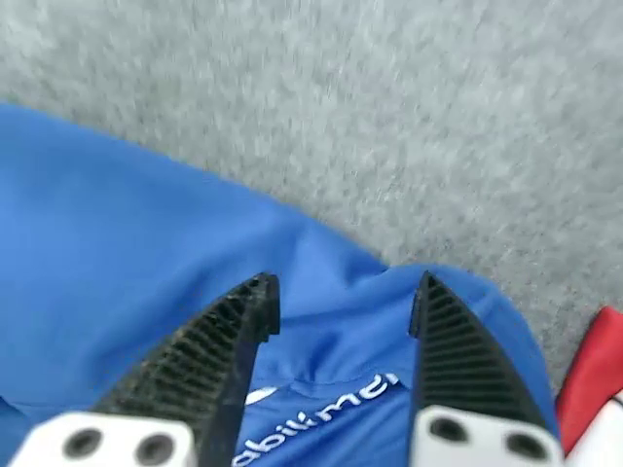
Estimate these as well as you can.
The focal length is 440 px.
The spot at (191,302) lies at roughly 7.8 inches from the camera.
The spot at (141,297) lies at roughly 7.7 inches from the camera.
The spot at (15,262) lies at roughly 8.0 inches from the camera.
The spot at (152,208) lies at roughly 7.8 inches from the camera.
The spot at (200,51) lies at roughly 8.2 inches from the camera.
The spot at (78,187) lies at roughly 7.9 inches from the camera.
